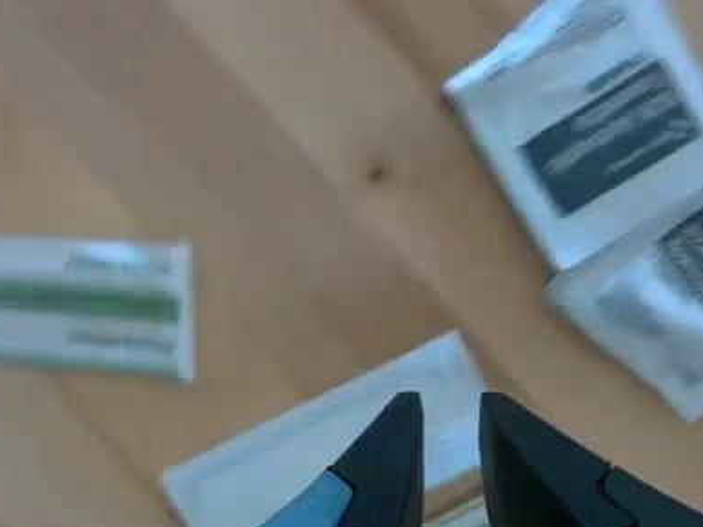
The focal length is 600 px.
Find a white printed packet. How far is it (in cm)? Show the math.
Pixel: (24, 300)
Opposite edges: (32, 362), (40, 239)
Apparent span = √((40 − 32)² + (362 − 239)²) = 123 px
True span ≈ 3.3 cm
Distance from the camera = focal length × true span / apparent span = 600 × 3.3 / 123 = 16.1 cm
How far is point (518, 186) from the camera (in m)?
0.141
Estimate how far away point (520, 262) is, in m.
0.146
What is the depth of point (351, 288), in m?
0.149
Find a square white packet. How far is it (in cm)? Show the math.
Pixel: (602, 126)
Opposite edges: (494, 173), (689, 54)
Apparent span = √((689 − 494)² + (173 − 54)²) = 228 px
True span ≈ 5.2 cm
Distance from the camera = focal length × true span / apparent span = 600 × 5.2 / 228 = 13.7 cm
